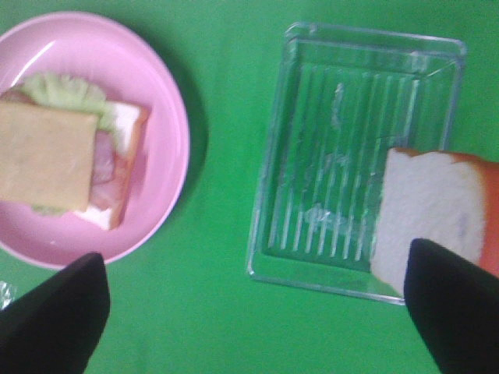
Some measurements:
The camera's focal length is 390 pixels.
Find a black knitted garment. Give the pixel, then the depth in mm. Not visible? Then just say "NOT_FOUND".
NOT_FOUND
